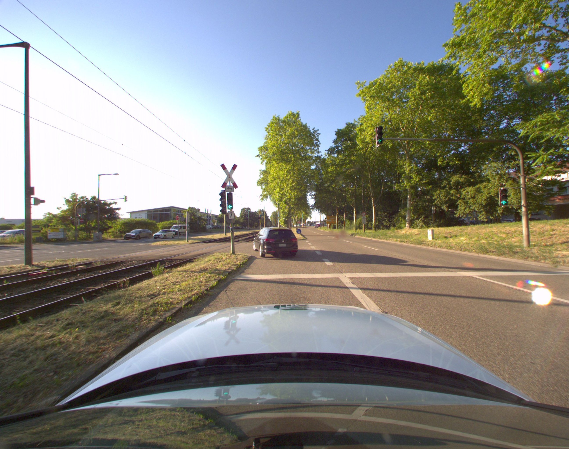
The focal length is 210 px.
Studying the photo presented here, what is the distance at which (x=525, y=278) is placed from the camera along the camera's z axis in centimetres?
581

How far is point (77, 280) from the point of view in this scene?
22.5 feet

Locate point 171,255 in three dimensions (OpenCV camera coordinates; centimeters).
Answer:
(-639, 177, 1162)

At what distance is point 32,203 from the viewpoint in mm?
9596

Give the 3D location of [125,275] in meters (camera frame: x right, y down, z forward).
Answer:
(-5.82, 1.83, 7.58)

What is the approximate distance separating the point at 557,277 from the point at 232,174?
11843mm

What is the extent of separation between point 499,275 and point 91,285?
39.6 feet

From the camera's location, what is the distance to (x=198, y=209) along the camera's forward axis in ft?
229

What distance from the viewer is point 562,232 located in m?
10.5

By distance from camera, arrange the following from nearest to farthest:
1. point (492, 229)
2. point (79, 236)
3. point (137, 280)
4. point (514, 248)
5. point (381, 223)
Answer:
point (137, 280), point (514, 248), point (492, 229), point (79, 236), point (381, 223)

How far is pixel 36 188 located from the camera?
9.69 metres

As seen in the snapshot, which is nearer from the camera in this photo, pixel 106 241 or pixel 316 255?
pixel 316 255

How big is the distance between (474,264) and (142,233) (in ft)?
135

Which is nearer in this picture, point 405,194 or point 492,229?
point 492,229

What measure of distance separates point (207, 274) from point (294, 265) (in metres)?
3.31

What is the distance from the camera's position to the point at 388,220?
147 ft

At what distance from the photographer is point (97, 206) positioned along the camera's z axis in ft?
107

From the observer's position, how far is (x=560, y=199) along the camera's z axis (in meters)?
34.2

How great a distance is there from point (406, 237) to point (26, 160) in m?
23.9

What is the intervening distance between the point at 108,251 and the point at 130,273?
35.9 ft

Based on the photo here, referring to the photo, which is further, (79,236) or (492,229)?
(79,236)

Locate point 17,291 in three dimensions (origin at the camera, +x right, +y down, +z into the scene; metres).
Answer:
(-7.34, 1.82, 5.77)

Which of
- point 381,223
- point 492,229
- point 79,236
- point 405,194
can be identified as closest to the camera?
point 492,229
